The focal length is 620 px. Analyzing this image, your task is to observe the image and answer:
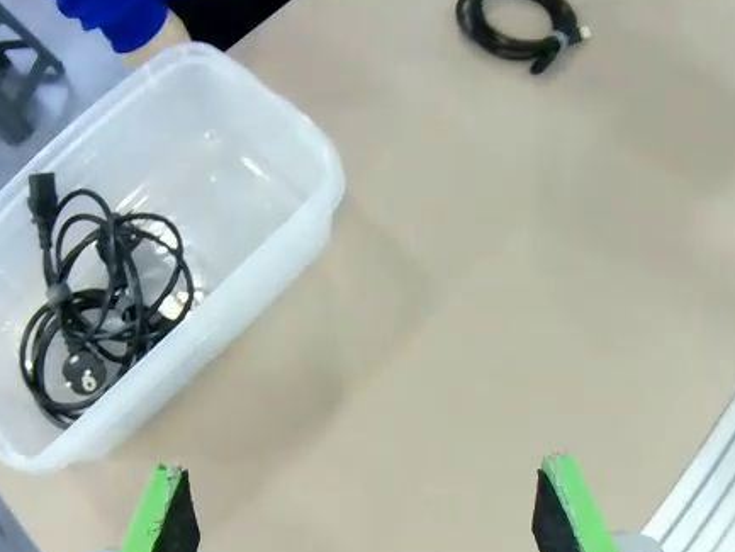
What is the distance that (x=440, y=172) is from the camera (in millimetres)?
555

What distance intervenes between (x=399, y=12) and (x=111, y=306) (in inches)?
16.70

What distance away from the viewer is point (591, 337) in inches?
19.39

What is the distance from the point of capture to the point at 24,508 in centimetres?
46.6

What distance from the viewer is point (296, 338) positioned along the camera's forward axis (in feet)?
1.67

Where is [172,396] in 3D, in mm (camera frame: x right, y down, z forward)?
(-165, 100, 496)

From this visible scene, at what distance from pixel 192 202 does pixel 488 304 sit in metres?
0.28

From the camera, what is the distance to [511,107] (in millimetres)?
577

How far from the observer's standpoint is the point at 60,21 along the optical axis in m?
1.89

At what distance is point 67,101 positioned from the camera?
5.760ft

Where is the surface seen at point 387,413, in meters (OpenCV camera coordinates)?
(0.016, 0.109, 0.481)

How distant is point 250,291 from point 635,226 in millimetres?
345

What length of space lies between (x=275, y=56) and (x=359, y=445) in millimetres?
403

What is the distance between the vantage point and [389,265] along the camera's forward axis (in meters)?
0.53

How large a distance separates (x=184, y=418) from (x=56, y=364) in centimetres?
13.3

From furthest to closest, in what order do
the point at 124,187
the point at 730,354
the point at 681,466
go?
the point at 124,187 → the point at 730,354 → the point at 681,466

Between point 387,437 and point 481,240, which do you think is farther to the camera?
point 481,240

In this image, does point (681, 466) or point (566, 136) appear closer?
point (681, 466)

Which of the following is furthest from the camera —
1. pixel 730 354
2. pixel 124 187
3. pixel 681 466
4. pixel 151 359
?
pixel 124 187

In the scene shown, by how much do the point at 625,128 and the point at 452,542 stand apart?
419mm

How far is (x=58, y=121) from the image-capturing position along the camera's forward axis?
68.11 inches

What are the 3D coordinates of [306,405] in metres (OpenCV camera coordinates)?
(-0.049, 0.104, 0.487)
